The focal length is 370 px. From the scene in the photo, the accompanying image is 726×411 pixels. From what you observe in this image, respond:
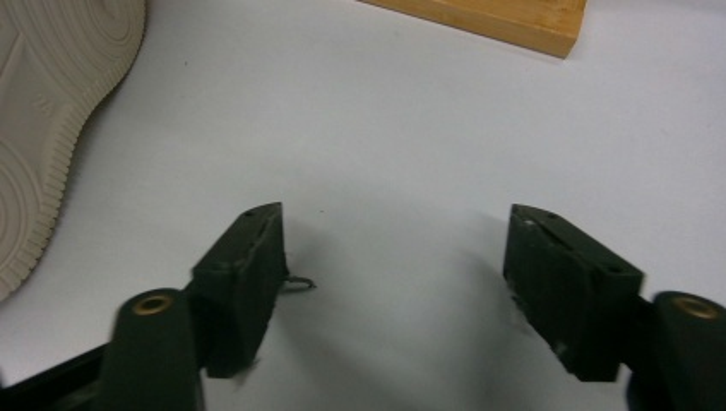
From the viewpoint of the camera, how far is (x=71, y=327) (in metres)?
0.102

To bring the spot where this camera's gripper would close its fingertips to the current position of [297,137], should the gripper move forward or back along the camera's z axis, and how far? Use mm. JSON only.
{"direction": "forward", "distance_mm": 22}

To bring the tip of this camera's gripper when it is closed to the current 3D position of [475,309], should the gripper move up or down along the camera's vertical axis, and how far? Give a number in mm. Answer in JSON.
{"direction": "down", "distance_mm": 23}

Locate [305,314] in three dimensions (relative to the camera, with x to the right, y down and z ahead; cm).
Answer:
(-1.6, 3.1, 10.4)

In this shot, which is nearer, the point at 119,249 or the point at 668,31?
the point at 119,249

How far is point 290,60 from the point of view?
0.505ft

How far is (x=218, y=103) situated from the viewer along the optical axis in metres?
0.142

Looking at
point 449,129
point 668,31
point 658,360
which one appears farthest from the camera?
point 668,31

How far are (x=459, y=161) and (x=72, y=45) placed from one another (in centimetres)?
13.4

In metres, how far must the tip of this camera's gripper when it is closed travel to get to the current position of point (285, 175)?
0.041

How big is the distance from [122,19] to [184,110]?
0.045 m

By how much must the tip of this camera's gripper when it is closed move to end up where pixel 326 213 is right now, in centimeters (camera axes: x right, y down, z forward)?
(-2.0, -0.4, 0.7)

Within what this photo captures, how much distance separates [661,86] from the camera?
5.74 inches

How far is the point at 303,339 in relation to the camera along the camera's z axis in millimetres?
101

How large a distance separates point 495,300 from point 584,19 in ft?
0.465

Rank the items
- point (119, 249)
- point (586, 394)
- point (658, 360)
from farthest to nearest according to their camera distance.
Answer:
point (119, 249) → point (586, 394) → point (658, 360)

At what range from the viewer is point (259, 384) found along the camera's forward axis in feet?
0.313

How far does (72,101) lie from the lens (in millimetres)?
122

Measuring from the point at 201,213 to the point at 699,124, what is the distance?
18.0cm

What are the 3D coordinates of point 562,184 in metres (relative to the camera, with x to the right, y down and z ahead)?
(0.067, -0.007, 0.124)

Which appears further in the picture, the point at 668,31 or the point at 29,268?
the point at 668,31

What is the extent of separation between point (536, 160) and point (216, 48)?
136mm

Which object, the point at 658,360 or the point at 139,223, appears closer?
the point at 658,360

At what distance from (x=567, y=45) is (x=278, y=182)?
0.127 m

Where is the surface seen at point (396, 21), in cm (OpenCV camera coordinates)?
(1.5, -8.2, 16.6)

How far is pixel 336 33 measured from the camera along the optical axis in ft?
0.533

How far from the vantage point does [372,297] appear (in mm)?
106
